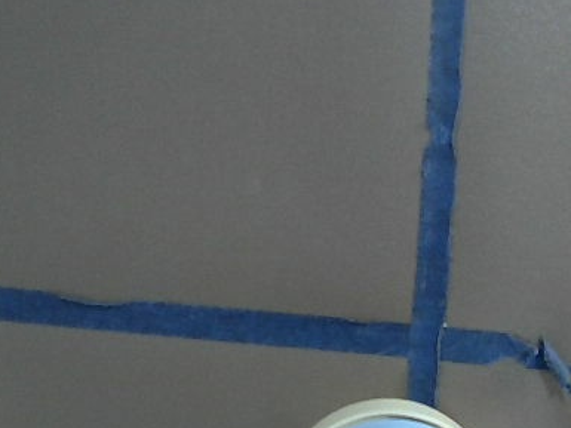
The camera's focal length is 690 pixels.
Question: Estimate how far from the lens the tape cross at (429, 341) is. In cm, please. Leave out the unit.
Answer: 20.0

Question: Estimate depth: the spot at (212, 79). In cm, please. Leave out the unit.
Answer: 21.1

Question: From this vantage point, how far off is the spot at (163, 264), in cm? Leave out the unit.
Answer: 20.8

